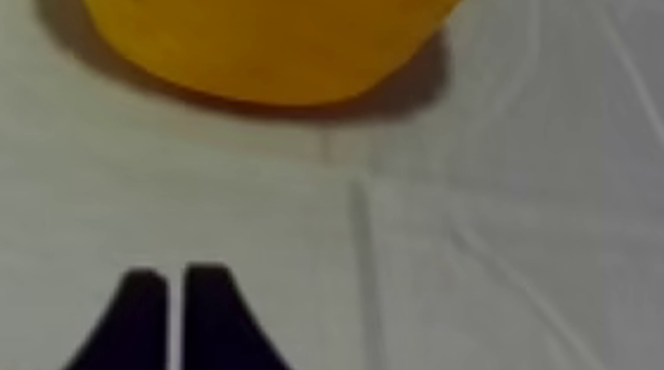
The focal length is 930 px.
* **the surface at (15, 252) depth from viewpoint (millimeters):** 290
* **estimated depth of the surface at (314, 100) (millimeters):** 365
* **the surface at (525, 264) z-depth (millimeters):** 364
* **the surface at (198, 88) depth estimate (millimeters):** 352
